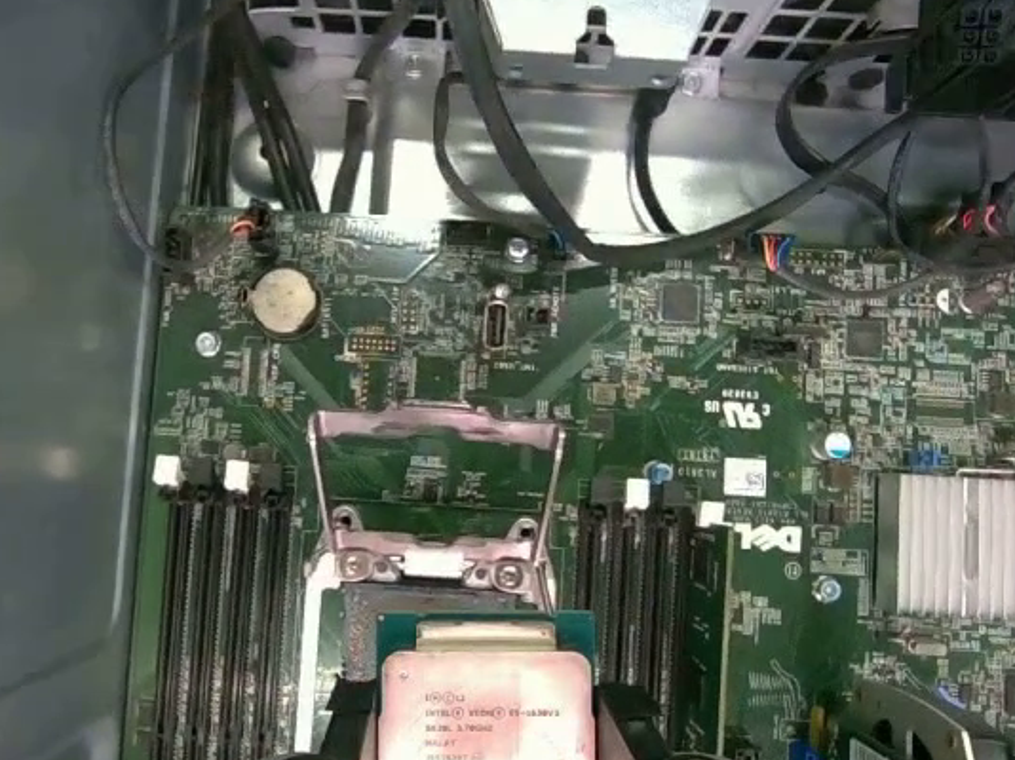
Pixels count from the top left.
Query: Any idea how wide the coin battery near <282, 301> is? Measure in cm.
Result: Approx. 2.2 centimetres.
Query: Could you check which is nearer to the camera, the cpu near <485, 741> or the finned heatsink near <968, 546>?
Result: The cpu.
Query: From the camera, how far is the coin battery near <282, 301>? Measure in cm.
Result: Approx. 23.1 centimetres.
